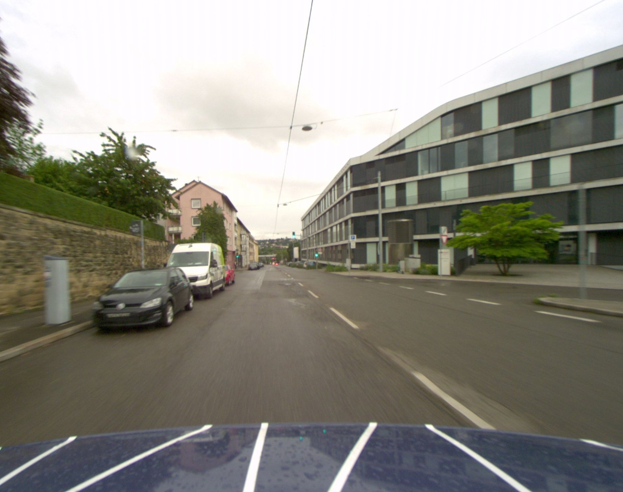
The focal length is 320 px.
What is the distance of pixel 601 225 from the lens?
103 ft

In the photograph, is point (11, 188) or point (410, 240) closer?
point (11, 188)

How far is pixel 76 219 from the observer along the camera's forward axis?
12.0m

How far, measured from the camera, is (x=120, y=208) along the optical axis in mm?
18887

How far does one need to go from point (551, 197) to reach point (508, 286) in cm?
1663

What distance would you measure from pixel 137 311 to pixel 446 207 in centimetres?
3777

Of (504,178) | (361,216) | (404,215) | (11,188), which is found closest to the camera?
(11,188)

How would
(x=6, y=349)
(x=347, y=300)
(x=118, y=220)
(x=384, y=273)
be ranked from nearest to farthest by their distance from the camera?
(x=6, y=349)
(x=347, y=300)
(x=118, y=220)
(x=384, y=273)

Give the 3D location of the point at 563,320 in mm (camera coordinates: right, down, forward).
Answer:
(6842, 2121, 9967)

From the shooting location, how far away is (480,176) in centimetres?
3813

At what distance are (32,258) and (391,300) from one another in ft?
44.5

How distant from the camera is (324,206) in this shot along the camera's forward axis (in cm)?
7141

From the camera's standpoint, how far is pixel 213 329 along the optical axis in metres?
7.54

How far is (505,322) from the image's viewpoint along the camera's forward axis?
31.3ft

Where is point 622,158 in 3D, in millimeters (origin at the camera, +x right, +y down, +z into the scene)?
(25899, -7318, 32078)

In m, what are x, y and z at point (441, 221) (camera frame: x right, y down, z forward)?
(14.31, -2.67, 39.48)

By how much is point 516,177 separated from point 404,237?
12.5 meters

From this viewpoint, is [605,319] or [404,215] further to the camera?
[404,215]

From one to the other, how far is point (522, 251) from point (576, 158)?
1516cm

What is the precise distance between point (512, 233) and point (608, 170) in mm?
16015

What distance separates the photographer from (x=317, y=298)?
586 inches

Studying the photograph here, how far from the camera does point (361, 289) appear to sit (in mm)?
19777

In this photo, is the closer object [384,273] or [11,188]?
[11,188]
